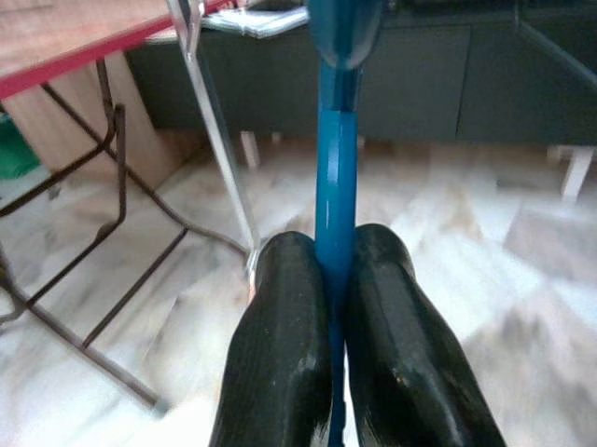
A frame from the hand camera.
Which object lies further away from the lens, point (89, 430) or point (463, 109)?
1: point (463, 109) 2: point (89, 430)
Answer: 1
As seen in the photo, which lies farther from the camera: point (107, 134) or point (515, 215)?
1: point (107, 134) 2: point (515, 215)
Answer: 2
Distance, point (107, 134) to point (236, 286)?
1: 0.884 m 2: 0.301 m 3: 0.516 m 4: 1.515 m
Answer: 3
Tell me: point (236, 286) or point (530, 296), which is nearer the camera?
1: point (236, 286) 2: point (530, 296)
Answer: 2
